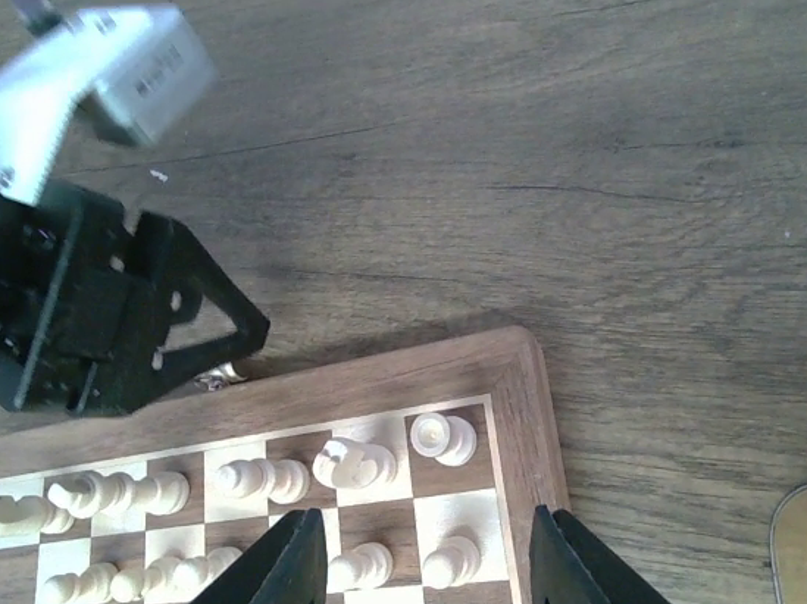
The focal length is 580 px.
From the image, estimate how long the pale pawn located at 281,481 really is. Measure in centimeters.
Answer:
3.6 cm
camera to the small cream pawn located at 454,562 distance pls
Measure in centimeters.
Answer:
18.6 cm
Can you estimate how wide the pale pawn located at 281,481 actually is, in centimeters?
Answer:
1.3 cm
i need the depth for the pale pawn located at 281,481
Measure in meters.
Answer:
0.216 m
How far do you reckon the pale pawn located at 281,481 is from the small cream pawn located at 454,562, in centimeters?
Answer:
7.3 cm
